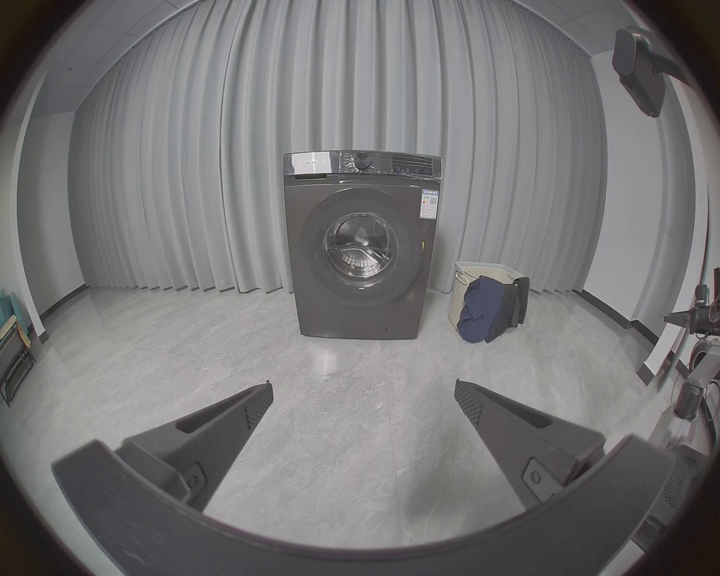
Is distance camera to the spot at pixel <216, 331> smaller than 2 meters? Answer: yes
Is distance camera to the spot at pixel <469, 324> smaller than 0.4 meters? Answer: no
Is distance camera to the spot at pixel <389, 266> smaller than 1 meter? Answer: yes
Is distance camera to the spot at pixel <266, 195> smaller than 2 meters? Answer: yes
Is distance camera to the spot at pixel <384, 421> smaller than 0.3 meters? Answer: no
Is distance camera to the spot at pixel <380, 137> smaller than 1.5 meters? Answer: yes
